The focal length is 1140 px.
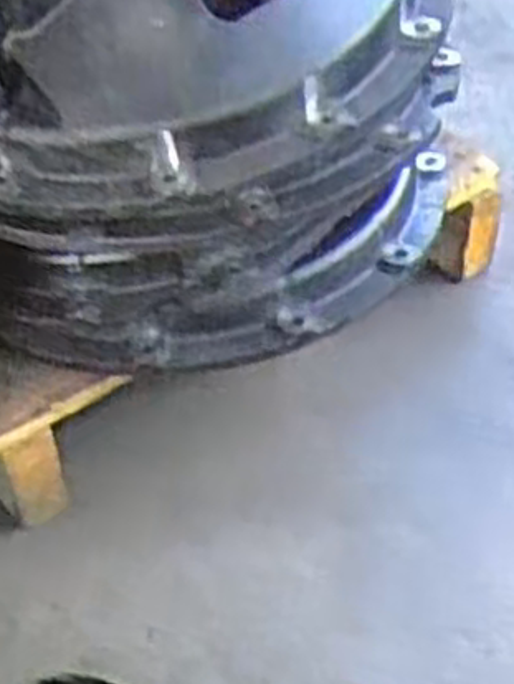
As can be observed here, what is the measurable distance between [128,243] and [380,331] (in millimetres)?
334

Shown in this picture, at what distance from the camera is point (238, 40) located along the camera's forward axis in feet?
2.440

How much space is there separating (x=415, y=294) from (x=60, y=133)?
443mm

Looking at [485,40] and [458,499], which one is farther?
[485,40]

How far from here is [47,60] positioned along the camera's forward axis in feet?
2.431

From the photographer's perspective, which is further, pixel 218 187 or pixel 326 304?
pixel 326 304

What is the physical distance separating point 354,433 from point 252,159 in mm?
288

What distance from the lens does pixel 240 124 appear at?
74.5cm

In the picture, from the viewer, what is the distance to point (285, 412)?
0.961 metres

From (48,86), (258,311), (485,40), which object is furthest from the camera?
(485,40)

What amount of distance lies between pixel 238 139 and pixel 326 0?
117mm

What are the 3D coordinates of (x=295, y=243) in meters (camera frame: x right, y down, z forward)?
(0.028, -0.070, 0.822)

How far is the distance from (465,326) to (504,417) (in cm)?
12.1

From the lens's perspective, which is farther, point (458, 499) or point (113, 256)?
point (458, 499)

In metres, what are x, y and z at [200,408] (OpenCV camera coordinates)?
(-0.047, 0.057, 0.970)

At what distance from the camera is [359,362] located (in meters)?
1.008

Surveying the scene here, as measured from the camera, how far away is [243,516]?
2.915ft

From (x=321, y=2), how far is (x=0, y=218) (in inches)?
10.18

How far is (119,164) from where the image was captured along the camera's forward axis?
29.36 inches

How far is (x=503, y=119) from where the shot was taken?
4.197 feet

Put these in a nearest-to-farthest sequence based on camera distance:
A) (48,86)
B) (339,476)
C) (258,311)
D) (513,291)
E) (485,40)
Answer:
(48,86) < (258,311) < (339,476) < (513,291) < (485,40)

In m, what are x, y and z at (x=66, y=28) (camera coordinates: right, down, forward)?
(-0.119, -0.197, 0.742)

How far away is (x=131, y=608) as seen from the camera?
82.8 centimetres
